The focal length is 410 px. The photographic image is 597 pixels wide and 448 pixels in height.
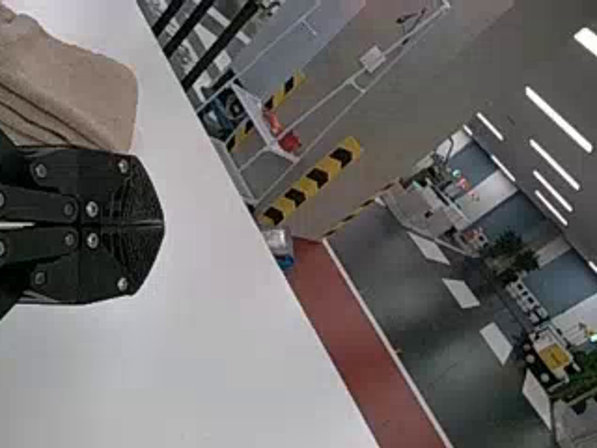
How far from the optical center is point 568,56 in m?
4.119

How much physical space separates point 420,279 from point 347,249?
6.724 ft

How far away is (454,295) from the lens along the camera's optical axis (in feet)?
21.328

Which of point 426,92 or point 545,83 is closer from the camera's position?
point 426,92

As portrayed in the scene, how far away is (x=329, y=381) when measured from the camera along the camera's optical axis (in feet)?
1.713

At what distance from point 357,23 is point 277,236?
1.360m

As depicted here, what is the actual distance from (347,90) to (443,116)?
25.07 inches

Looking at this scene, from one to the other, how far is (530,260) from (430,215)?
4792mm

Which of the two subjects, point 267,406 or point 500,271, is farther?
point 500,271

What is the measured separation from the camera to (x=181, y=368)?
1.176 feet

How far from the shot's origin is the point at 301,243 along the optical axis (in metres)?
3.007

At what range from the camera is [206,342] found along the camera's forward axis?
0.402 m

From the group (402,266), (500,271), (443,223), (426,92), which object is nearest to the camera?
(426,92)

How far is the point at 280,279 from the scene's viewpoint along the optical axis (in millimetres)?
595

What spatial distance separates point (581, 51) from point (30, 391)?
4.893 meters

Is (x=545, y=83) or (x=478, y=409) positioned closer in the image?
(x=478, y=409)

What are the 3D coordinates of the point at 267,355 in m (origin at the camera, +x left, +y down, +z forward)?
(0.035, 0.150, 0.462)

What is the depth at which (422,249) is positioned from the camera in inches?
276.18

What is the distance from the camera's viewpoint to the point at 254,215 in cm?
261.5

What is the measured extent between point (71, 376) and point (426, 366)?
3.506 meters

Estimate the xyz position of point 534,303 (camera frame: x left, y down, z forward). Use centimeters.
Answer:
(-674.2, 226.9, 1151.7)

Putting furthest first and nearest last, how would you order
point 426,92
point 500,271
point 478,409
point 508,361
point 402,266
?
point 500,271 > point 508,361 > point 402,266 > point 478,409 > point 426,92

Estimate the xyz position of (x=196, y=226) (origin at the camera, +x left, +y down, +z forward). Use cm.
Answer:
(13.1, 0.4, 51.9)
